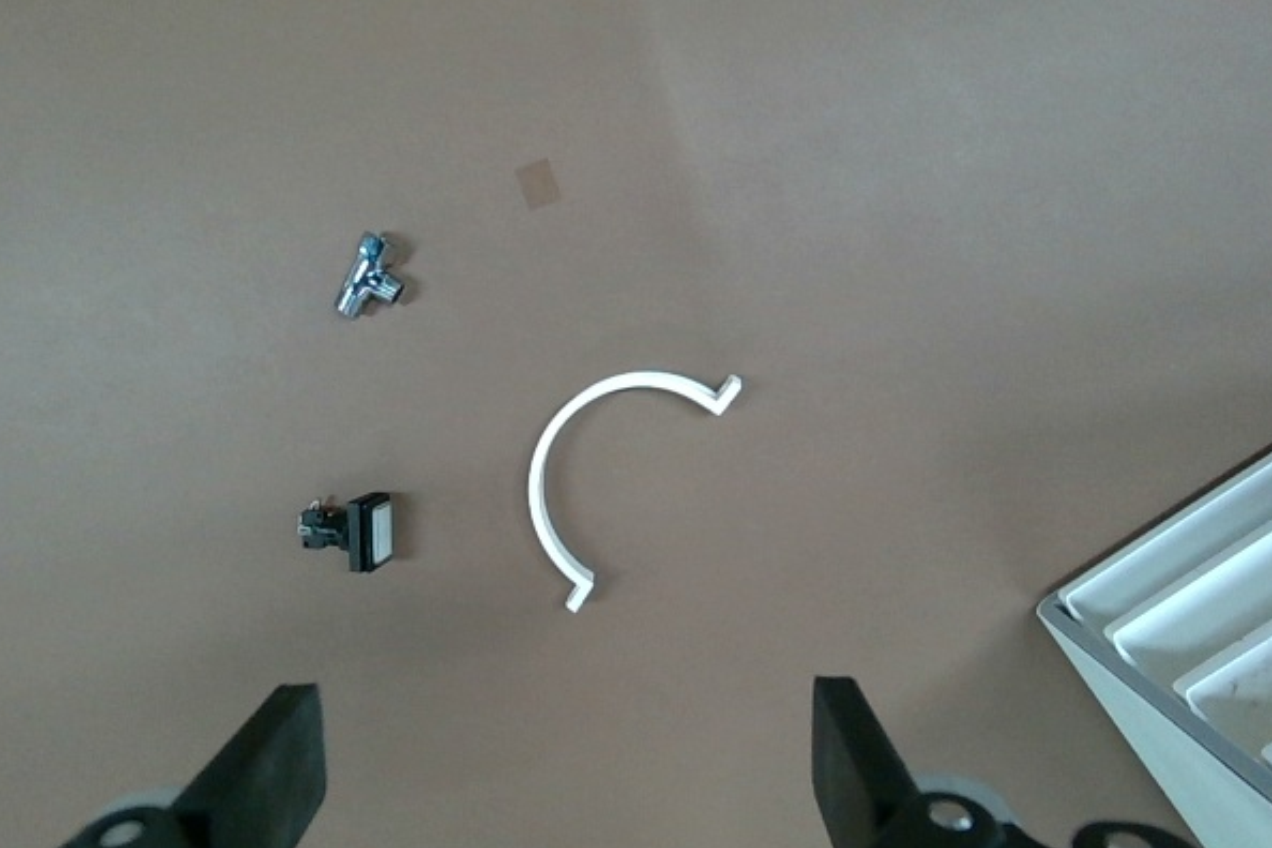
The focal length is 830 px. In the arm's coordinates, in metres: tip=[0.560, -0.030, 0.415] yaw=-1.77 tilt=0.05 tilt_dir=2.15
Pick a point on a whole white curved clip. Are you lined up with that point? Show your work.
Whole white curved clip: pixel (639, 380)
Spot straight below the gripper: (629, 400)
Error right in the image: about 0.007 m
Error up in the image: about 0.015 m
Image right, in the arm's axes = (cos(yaw), sin(yaw)) = (cos(-1.77), sin(-1.77)) = (-0.198, -0.980)
Image up, in the arm's axes = (-sin(yaw), cos(yaw)) = (0.980, -0.198)
Move = error right * image right + error up * image up = 0.007 * (-0.198, -0.980) + 0.015 * (0.980, -0.198) = (0.013, -0.010) m
Goal = tip + move = (0.560, -0.030) + (0.013, -0.010) = (0.573, -0.040) m
Distance to move = sqrt(0.013^2 + (-0.010)^2) = 0.016 m
Lined up (within 0.02 m)? 0.016 < 0.02, so yes
